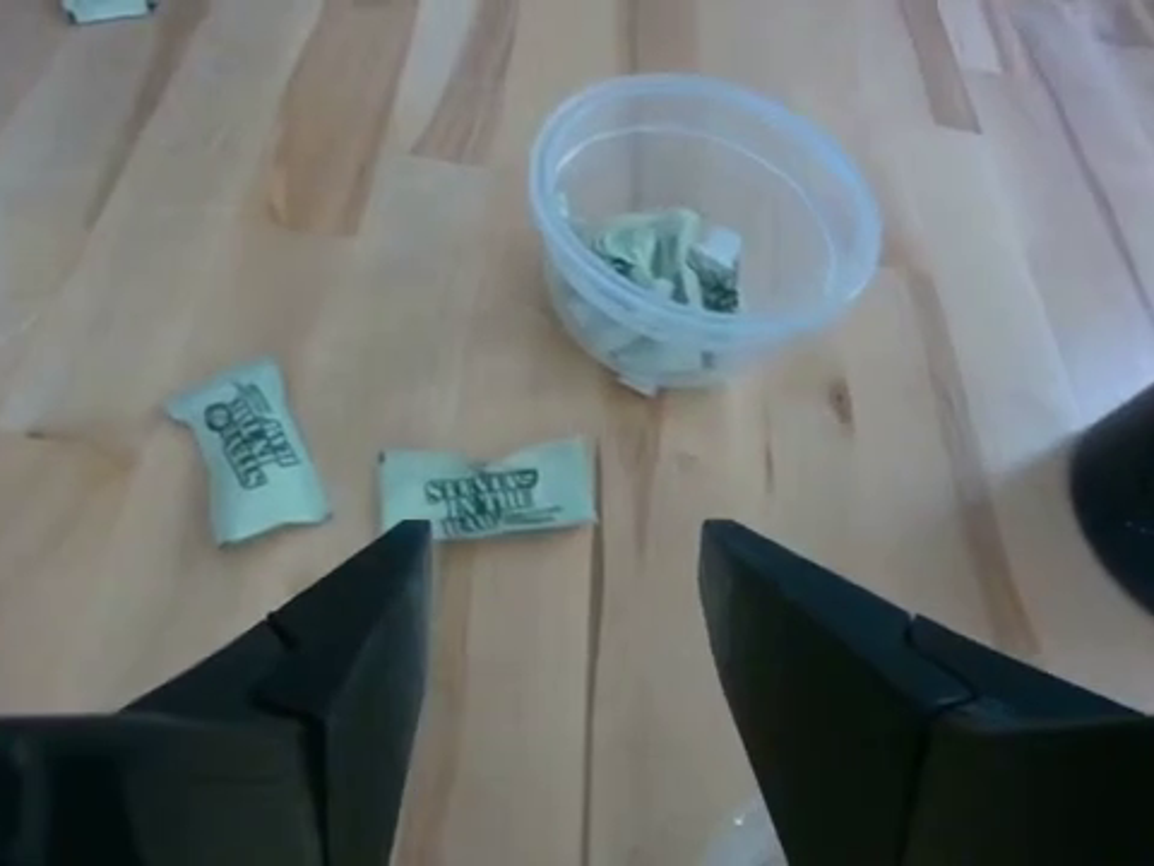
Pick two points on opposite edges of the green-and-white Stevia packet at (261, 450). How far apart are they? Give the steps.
Real span ≈ 2.7 cm
Edge pixels: (207, 471), (302, 436)
Span in pixels = √((302 − 207)² + (471 − 436)²) = 101 px
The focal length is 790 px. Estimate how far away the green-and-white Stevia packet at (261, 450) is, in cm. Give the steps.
Distance = focal length × real span ÷ span in pixels = 790 × 2.7 ÷ 101 = 21.1 cm
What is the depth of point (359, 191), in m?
0.285
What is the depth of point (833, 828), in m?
0.074
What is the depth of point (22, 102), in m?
0.287
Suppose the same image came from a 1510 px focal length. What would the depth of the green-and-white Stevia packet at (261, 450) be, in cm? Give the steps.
Distance = focal length × real span ÷ span in pixels = 1510 × 2.7 ÷ 101 = 40.4 cm
